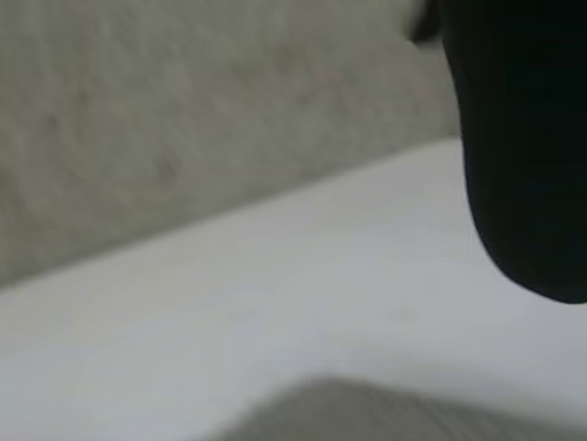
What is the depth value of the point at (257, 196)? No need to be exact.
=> 0.80 metres
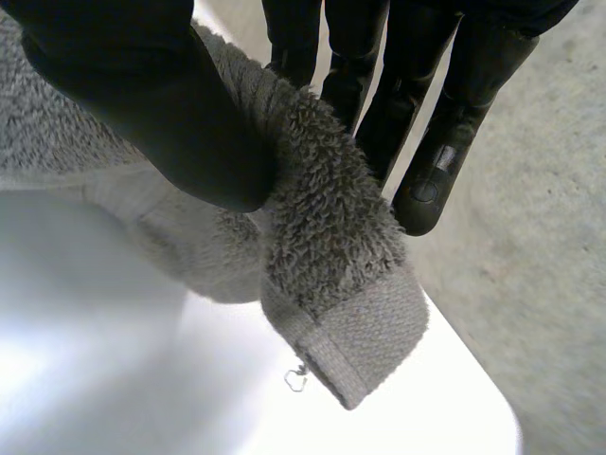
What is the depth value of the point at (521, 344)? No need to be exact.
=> 0.62 metres
